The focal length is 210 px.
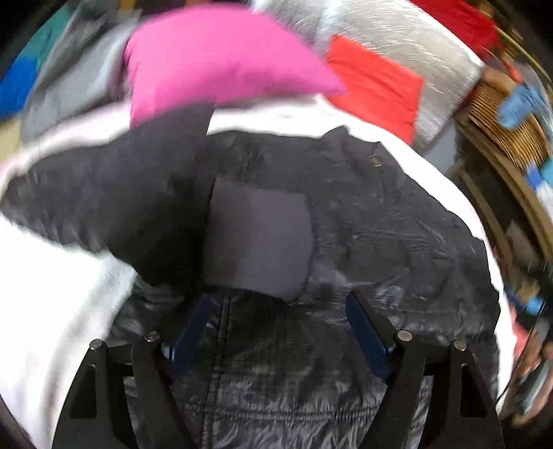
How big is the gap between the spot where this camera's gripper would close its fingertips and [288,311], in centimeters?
2.5

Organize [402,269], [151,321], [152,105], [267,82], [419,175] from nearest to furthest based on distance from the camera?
[151,321] → [402,269] → [152,105] → [267,82] → [419,175]

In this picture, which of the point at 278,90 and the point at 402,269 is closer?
the point at 402,269

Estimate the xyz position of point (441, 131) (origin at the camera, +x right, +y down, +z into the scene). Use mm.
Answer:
(802, -512, 694)

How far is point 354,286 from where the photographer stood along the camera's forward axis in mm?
165

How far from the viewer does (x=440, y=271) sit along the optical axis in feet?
0.692

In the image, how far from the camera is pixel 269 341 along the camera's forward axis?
0.418 feet

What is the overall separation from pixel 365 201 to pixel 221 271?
17.9 centimetres

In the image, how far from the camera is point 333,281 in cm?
16.0

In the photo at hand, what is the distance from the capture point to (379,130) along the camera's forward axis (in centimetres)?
48.2

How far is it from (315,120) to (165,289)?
15.78 inches

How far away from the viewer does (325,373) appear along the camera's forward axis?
120mm

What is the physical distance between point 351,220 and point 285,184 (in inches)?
3.04

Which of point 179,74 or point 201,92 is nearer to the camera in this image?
point 179,74

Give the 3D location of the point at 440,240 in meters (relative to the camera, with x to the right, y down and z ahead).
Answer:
(0.243, 0.006, 0.246)

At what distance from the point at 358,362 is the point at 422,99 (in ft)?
3.277

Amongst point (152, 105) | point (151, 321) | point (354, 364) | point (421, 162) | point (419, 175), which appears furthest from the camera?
point (421, 162)

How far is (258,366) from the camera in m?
0.115

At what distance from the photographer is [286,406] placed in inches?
4.02

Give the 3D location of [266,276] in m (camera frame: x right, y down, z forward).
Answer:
(-0.007, 0.028, 0.151)

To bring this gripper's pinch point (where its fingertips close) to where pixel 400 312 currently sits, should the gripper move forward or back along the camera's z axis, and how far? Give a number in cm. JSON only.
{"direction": "forward", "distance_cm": 2.9}

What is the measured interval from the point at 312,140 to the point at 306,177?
90 mm

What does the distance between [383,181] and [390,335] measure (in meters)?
0.259

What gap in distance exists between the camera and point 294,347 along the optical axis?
0.129 metres

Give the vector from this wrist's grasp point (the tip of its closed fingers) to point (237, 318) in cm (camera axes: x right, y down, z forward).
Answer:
(-2.5, 1.9, 0.1)

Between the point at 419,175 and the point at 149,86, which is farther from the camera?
the point at 419,175

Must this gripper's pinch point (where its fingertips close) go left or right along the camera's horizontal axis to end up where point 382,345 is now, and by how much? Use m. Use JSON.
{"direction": "right", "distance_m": 0.040}
